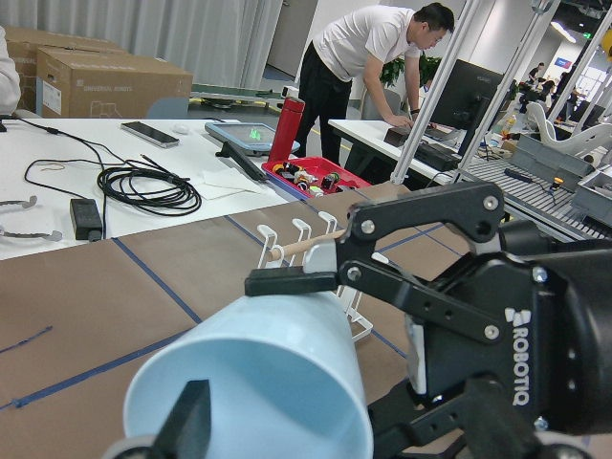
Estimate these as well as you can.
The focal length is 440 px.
### From the viewpoint of this shot, is the spot at [181, 163] under 3 m away?
yep

### Distance of the spot at [418, 363] relative to the spot at [36, 212]?
0.876 m

### Please give distance of the spot at [381, 265] from the spot at [560, 259].
0.072 m

### what is distance between the spot at [553, 172] and the spot at [117, 426]
2.314 m

### I need to know: is the spot at [117, 426] nearer the camera than the spot at [36, 212] is?
yep

